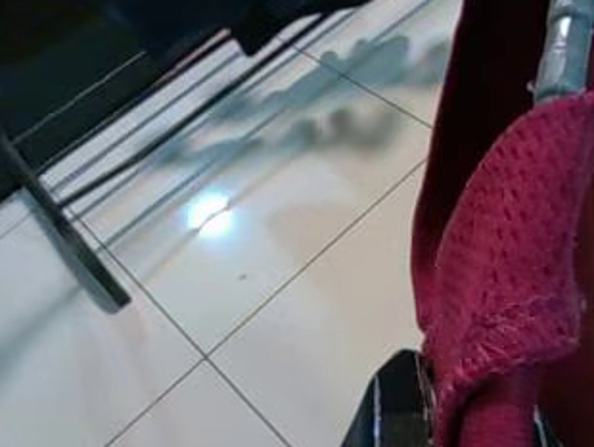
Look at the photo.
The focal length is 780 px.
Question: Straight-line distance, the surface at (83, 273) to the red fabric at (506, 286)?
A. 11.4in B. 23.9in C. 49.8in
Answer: C.

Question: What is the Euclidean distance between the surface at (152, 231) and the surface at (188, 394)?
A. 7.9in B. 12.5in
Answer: B.

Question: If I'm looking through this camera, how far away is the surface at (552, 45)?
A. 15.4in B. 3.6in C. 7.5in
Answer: B.

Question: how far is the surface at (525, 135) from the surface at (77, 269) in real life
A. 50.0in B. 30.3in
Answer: A.

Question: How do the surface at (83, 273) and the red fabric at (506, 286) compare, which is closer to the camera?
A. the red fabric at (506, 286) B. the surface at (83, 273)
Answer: A.

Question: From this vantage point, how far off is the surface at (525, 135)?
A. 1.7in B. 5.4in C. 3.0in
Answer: C.

